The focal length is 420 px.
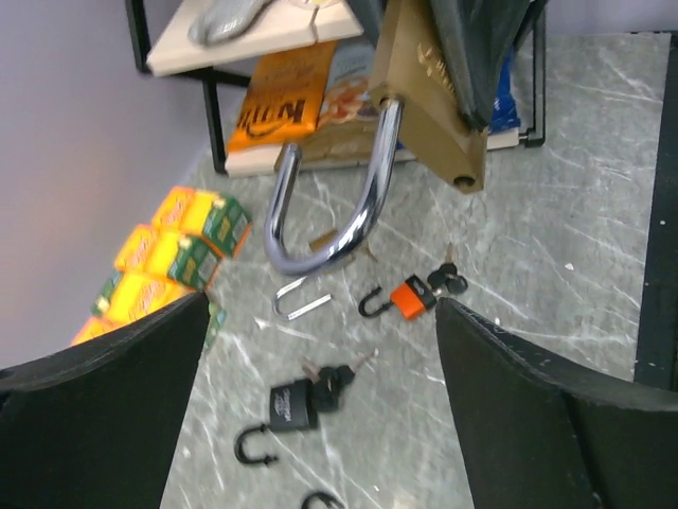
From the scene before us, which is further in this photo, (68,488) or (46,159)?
(46,159)

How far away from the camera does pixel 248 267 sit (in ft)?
2.001

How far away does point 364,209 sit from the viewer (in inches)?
4.75

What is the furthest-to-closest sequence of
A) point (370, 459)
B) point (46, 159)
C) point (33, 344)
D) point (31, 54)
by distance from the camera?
point (33, 344)
point (46, 159)
point (31, 54)
point (370, 459)

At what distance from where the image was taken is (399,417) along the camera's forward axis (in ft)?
1.463

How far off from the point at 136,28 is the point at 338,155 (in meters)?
0.310

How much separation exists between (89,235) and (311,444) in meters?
0.450

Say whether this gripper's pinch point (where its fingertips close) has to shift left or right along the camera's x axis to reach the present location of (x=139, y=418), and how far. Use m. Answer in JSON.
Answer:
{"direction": "left", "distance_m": 0.042}

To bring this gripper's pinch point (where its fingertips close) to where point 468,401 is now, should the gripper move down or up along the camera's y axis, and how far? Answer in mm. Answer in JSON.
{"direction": "down", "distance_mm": 21}

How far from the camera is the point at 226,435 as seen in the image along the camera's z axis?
0.491 m

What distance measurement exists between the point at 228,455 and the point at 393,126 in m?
0.463

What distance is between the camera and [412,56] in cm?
14.0

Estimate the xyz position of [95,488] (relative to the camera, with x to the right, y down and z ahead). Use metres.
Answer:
(-0.049, 0.047, 0.084)

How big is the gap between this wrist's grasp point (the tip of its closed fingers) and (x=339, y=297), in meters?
0.394

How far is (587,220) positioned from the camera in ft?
1.630

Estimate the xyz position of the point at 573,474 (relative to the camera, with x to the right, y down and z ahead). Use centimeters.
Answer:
(3.7, 3.4, 6.4)

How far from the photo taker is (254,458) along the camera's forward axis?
46.6cm

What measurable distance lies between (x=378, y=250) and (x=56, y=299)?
0.469 meters

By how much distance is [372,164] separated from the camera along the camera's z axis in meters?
0.125

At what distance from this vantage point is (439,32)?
150 millimetres

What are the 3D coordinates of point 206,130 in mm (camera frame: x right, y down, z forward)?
(-250, -239, 784)

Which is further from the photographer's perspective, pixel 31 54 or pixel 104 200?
pixel 104 200

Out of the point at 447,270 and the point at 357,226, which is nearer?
the point at 357,226

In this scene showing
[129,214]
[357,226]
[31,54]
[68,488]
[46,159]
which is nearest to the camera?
[68,488]

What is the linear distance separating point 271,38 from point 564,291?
441 millimetres

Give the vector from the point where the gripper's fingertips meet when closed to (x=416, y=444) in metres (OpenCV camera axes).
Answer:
(0.088, 0.177, 0.278)

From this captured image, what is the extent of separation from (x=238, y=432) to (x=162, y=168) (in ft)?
1.515
